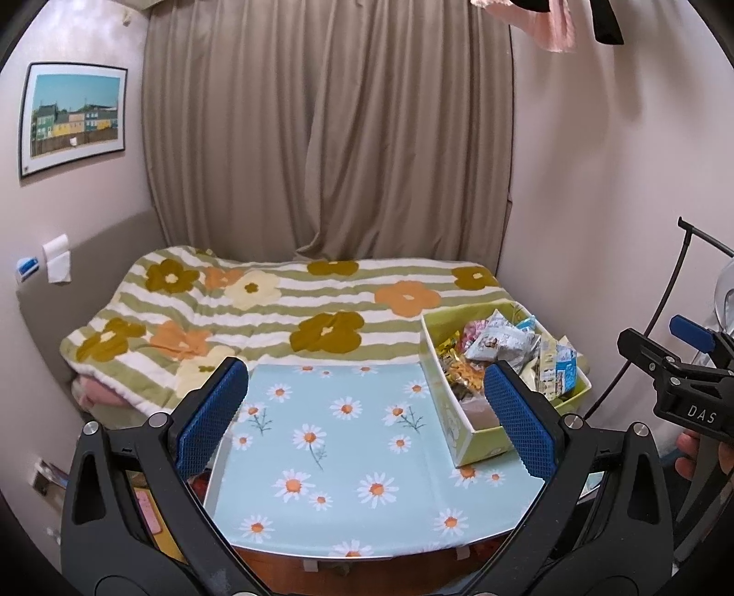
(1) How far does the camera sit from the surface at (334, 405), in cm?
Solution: Close to 51.8 cm.
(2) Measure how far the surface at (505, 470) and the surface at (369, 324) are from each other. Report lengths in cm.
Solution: Around 76.7 cm.
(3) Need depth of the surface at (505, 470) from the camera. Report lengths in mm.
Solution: 362 mm or so.
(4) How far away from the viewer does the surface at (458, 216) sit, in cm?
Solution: 158.6 cm or so.
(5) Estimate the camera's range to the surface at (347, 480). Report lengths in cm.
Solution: Roughly 37.1 cm from the viewpoint.
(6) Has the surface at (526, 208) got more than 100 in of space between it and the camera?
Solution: No.
